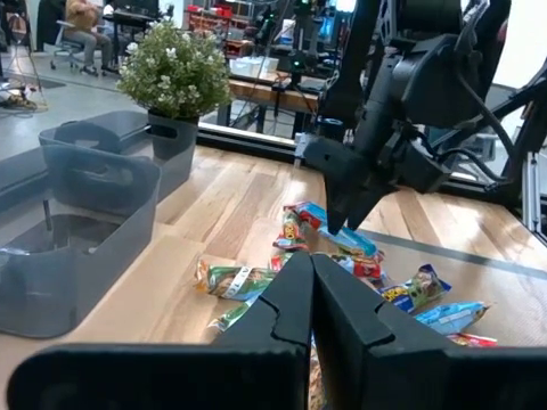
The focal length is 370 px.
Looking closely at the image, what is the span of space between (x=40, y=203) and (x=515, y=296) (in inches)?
22.96

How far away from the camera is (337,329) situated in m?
0.07

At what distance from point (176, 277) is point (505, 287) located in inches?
15.71

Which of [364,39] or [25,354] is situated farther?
[364,39]

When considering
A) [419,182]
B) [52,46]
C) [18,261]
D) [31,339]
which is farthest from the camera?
[52,46]

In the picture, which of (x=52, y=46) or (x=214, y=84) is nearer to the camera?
(x=214, y=84)

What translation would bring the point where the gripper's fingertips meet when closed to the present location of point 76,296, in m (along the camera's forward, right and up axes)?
(0.175, -0.163, -0.050)

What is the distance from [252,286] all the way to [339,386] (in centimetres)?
28.4

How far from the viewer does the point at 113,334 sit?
0.970ft

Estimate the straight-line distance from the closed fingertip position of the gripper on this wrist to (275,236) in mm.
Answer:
376

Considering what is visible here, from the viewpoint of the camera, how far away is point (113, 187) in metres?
0.43

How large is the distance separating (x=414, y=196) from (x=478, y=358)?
733 mm

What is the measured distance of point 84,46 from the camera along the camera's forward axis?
4331 mm

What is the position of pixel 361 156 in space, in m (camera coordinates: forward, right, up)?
(0.390, 0.094, 0.051)

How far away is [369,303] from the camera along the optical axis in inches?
2.80

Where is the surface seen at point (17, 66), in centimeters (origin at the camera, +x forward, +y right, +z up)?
(411.6, -282.7, 153.1)

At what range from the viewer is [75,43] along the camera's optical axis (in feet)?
14.17

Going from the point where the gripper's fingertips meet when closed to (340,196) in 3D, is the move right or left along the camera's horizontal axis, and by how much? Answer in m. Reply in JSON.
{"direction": "right", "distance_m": 0.063}

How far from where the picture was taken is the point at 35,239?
0.39 meters

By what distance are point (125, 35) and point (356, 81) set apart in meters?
4.30

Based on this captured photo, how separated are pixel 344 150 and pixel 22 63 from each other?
195.79 inches

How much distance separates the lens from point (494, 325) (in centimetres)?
37.8

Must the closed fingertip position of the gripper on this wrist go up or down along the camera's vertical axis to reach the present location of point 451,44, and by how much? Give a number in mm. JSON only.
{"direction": "up", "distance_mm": 161}

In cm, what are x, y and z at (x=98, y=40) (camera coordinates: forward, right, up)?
(426.9, -200.8, 189.3)

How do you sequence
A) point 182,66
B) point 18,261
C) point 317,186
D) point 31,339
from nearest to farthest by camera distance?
1. point 18,261
2. point 31,339
3. point 182,66
4. point 317,186

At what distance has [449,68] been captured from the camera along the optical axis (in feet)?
1.05
